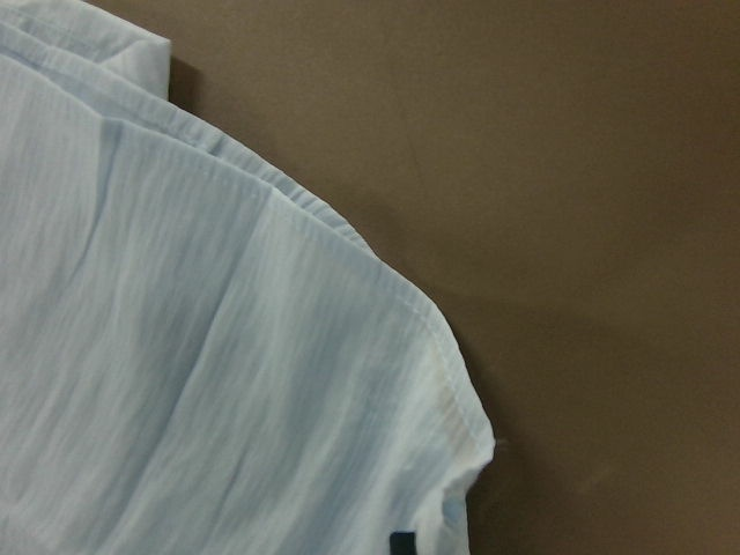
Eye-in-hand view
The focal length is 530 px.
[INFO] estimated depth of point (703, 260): 16.3 cm.
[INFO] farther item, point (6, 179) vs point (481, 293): Point (6, 179).
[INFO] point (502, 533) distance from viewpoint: 17.4 cm.
